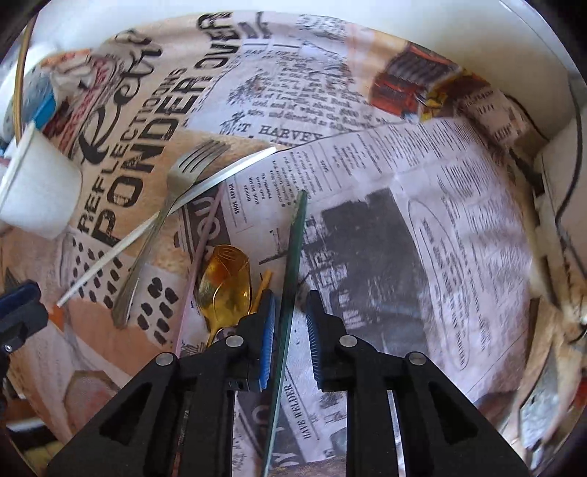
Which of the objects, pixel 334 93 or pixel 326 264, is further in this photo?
pixel 334 93

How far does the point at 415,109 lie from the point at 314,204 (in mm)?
155

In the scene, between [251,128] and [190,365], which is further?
[251,128]

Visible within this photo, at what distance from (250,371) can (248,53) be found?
28.7cm

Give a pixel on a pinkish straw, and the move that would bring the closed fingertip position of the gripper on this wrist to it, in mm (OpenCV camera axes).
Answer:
[204,242], offset (-53, -36, 5)

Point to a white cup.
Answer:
[37, 198]

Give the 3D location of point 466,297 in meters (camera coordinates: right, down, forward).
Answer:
(0.130, 0.040, 0.123)

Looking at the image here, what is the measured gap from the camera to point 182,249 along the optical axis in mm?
133

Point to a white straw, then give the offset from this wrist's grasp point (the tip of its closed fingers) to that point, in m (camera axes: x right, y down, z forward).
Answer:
(225, 174), offset (-0.042, -0.082, 0.014)

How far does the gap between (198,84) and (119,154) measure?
104mm

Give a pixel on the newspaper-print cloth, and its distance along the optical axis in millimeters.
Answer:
(422, 206), 140 millimeters

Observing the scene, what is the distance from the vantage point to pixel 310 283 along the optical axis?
12.6cm

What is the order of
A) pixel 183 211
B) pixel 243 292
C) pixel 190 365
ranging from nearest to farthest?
1. pixel 190 365
2. pixel 243 292
3. pixel 183 211

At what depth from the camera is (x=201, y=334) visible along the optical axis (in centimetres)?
12.0

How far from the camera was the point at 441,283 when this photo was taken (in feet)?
0.412

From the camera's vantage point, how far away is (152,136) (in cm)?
15.9

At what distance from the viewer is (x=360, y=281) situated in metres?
0.127

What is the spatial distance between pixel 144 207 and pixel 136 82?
208 millimetres

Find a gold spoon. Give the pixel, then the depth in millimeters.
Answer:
(226, 283), 114 millimeters

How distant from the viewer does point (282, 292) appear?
0.124 m

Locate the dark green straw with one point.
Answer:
[294,257]

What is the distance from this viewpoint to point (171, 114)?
0.165 metres

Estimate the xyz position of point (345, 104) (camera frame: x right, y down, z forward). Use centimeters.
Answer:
(5.0, -12.0, 16.5)
